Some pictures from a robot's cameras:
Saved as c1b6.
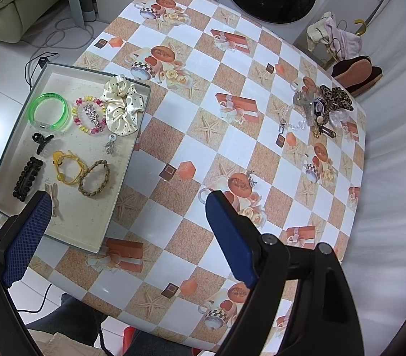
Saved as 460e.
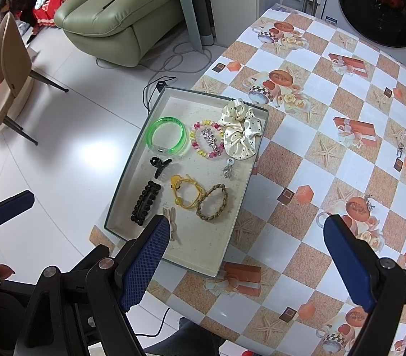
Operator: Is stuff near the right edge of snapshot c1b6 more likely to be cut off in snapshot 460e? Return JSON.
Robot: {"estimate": "yes"}
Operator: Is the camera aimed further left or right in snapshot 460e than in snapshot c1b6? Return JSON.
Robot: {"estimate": "left"}
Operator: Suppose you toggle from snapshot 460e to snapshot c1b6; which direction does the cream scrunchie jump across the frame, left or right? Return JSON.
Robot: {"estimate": "left"}
